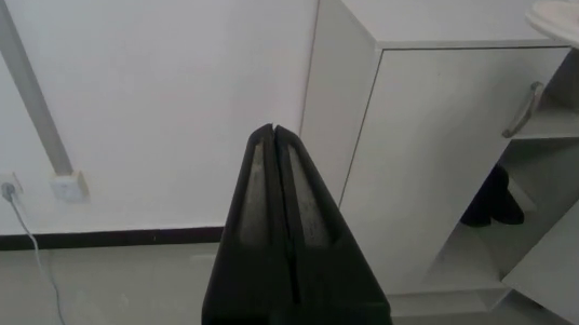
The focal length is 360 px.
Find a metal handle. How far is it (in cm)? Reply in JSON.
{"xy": [523, 117], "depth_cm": 47.8}
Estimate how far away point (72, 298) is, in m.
0.96
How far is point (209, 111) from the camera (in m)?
0.78
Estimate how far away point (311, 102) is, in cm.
71.0
